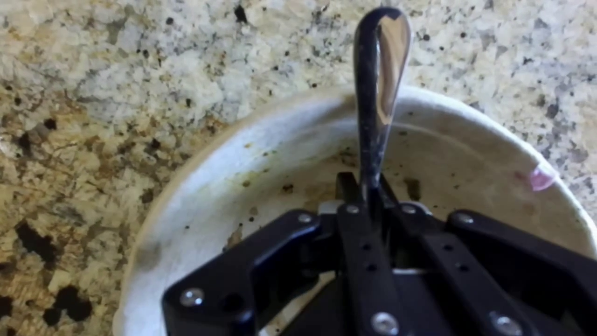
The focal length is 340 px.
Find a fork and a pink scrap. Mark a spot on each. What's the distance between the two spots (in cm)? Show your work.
Fork: pixel (379, 84), depth ≈ 13.0 cm
Pink scrap: pixel (543, 177), depth ≈ 13.8 cm
Gap across the image ≈ 7.7 cm
Depth gap = 13.8 - 13.0 = 0.8 cm
Straight-line distance = √(gap across the image² + depth gap²) = √(7.7² + 0.8²) = 7.7 cm
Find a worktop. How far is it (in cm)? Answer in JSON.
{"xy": [140, 84], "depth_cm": 20.0}
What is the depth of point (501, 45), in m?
0.204
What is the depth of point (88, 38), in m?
0.199
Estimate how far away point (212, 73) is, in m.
0.201
